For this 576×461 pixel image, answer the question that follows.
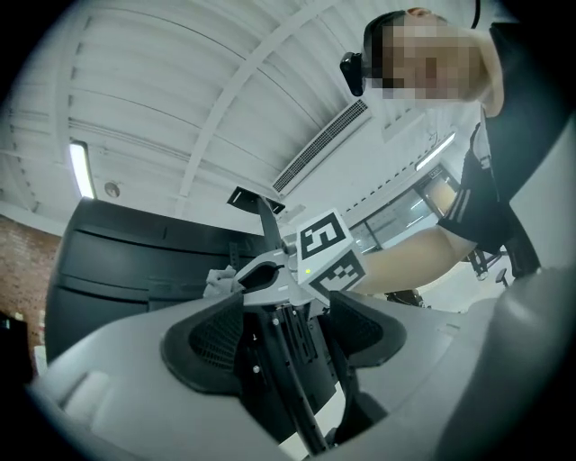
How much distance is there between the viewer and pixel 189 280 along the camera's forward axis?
0.287 m

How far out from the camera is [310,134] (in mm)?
1445

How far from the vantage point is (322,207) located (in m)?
2.975

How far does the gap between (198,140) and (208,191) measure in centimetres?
80.0

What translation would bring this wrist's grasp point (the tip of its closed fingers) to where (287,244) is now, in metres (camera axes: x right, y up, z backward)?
(-0.007, 0.031, -0.069)

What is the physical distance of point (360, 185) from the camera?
8.649 ft

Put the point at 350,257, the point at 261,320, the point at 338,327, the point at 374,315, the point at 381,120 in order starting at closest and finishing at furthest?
the point at 374,315 < the point at 338,327 < the point at 350,257 < the point at 261,320 < the point at 381,120

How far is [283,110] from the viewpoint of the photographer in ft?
3.685

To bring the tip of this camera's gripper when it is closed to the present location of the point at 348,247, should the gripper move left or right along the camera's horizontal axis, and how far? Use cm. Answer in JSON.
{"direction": "right", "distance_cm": 4.7}

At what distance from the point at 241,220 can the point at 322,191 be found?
58.93 inches

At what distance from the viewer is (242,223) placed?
8.273 ft

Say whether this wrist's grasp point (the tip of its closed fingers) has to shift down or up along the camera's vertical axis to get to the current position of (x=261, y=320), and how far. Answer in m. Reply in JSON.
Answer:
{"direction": "down", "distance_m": 0.139}

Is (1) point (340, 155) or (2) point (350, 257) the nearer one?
(2) point (350, 257)

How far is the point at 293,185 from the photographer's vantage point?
1691 mm

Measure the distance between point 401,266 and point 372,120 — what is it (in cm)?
167.8

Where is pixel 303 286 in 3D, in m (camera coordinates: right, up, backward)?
(0.016, -0.056, -0.121)

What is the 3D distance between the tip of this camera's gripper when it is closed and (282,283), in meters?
0.061

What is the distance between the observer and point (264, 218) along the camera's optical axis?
1.638ft

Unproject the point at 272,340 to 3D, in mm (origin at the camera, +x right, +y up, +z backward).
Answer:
(-29, -230, -228)

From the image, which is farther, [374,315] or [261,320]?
[261,320]

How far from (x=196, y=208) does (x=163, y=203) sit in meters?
0.490

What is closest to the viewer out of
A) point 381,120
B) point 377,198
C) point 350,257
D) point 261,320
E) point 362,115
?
point 350,257

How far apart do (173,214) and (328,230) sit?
2.305 meters

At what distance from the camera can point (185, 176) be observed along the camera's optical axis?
1.249 metres

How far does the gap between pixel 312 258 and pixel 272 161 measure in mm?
1755

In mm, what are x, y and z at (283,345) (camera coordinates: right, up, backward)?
(-7, -242, -228)

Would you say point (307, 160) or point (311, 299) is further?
point (307, 160)
